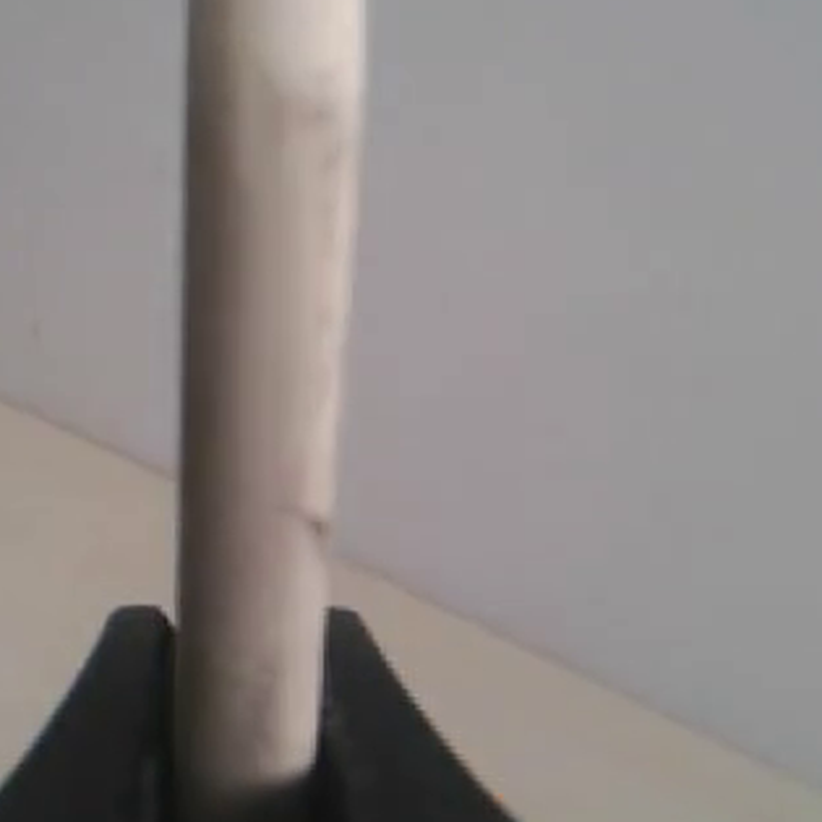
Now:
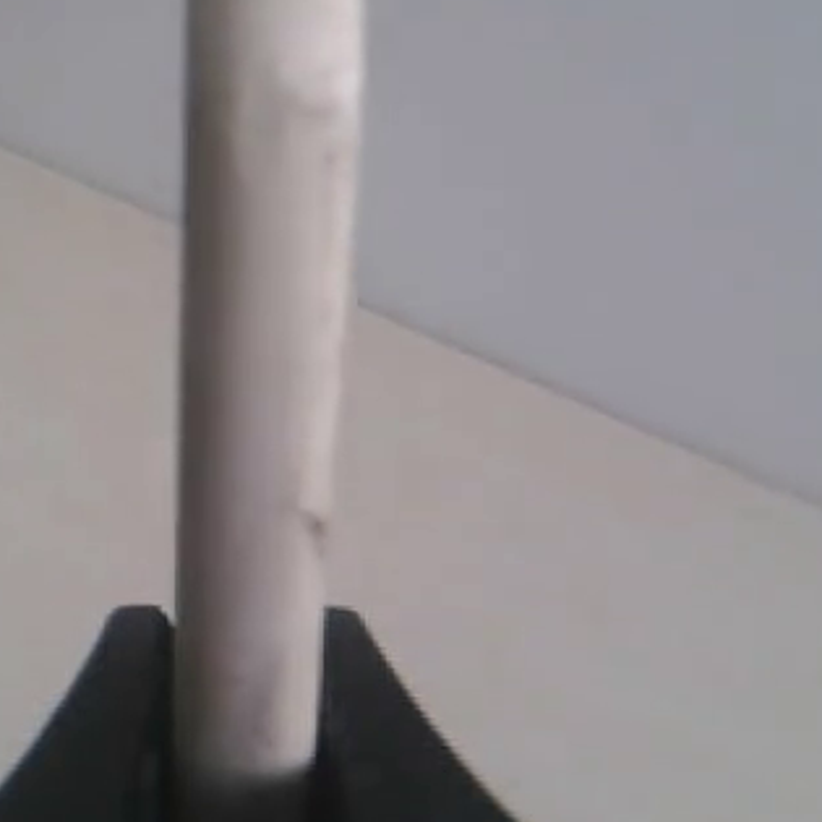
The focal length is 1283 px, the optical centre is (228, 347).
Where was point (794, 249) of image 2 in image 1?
[375, 429]
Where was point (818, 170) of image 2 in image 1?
[378, 371]
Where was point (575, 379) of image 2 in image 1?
hidden
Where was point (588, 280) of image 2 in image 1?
hidden
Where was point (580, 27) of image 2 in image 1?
hidden
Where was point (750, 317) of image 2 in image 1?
[358, 481]
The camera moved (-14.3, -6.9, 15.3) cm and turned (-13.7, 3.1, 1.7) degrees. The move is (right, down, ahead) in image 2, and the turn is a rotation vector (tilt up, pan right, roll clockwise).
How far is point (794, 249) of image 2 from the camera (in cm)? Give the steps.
In image 1: (375, 429)
Lens distortion: small
With the camera's turn undone = (375, 429) rotated by (13.7, -3.1, -1.7) degrees = (304, 117)
Parallax in x = 304 − 794 = -490 px
Pixels from centre = 304 − 228 = 76 px
Depth = (focal length × move right − pixels from centre × move ahead) / parallax = (1283 × (-14.3) − 76 × 15.3) / (-490) = (-18346.9 − 1162.8) / (-490) = -19509.7 / (-490) = 39.8 cm
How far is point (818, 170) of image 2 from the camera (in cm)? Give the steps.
In image 1: (378, 371)
Lens distortion: small
With the camera's turn undone = (378, 371) rotated by (13.7, -3.1, -1.7) degrees = (307, 57)
Parallax in x = 307 − 818 = -511 px
Pixels from centre = 307 − 228 = 79 px
Depth = (focal length × move right − pixels from centre × move ahead) / parallax = (1283 × (-14.3) − 79 × 15.3) / (-511) = (-18346.9 − 1208.7) / (-511) = -19555.6 / (-511) = 38.3 cm
